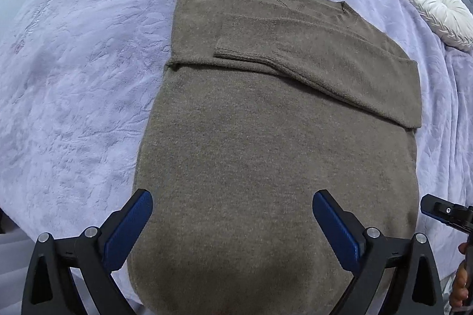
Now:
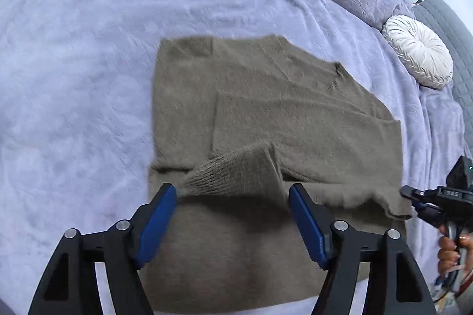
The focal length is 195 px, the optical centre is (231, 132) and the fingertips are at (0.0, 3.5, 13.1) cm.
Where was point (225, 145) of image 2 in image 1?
[227, 47]
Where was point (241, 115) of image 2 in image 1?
[242, 28]
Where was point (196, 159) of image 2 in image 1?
[202, 56]
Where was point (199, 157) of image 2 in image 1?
[205, 55]
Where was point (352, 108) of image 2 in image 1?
[357, 36]
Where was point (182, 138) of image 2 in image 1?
[193, 44]
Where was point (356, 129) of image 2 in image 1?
[362, 54]
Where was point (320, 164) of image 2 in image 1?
[319, 71]
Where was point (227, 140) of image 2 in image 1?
[229, 44]
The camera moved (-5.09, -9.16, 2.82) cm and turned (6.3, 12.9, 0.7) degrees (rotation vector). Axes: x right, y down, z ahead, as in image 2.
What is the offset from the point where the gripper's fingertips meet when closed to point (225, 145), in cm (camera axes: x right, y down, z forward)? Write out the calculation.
In image 1: (227, 47)
Lens distortion: too large to triangulate
Estimated depth ≈ 19.5 cm
Right of the camera = (x - centre x) × depth / focal length = (225 - 231) × 19.5 / 195 = -0.6 cm
Down from the camera = (y - centre y) × depth / focal length = (145 - 132) × 19.5 / 195 = 1.3 cm
Offset = (right, down, depth) - fingertips = (-0.6, 1.3, 19.5) - (0.0, 3.5, 13.1) = (-0.6, -2.2, 6.4) cm
Between the fingers? no
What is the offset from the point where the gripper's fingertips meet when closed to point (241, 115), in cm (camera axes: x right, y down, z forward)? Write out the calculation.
In image 1: (242, 28)
Lens distortion: too large to triangulate
Estimated depth ≈ 22.0 cm
Right of the camera = (x - centre x) × depth / focal length = (241 - 231) × 22.0 / 195 = 1.1 cm
Down from the camera = (y - centre y) × depth / focal length = (115 - 132) × 22.0 / 195 = -1.9 cm
Offset = (right, down, depth) - fingertips = (1.1, -1.9, 22.0) - (0.0, 3.5, 13.1) = (1.1, -5.4, 8.9) cm
Between the fingers? no
